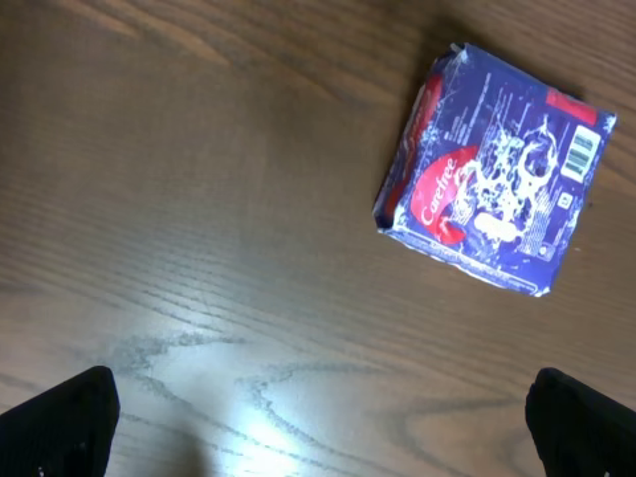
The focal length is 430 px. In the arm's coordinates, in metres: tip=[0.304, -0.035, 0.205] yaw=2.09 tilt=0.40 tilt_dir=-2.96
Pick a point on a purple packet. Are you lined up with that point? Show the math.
Purple packet: pixel (481, 198)
Going straight down, the gripper lands at: (277, 262)
Offset right in the image ~ 0.120 m
Offset up in the image ~ 0.048 m
Image right, in the arm's axes = (cos(yaw), sin(yaw)) = (cos(2.09), sin(2.09)) = (-0.496, 0.868)
Image up, in the arm's axes = (-sin(yaw), cos(yaw)) = (-0.868, -0.496)
Move = offset right * image right + offset up * image up = 0.120 * (-0.496, 0.868) + 0.048 * (-0.868, -0.496) = (-0.101, 0.080) m
New position = tip + move = (0.304, -0.035) + (-0.101, 0.080) = (0.203, 0.045) m
Distance to move = sqrt((-0.101)**2 + 0.080**2) = 0.129 m
Lined up (within 0.02 m)? 0.129 >= 0.02, so no
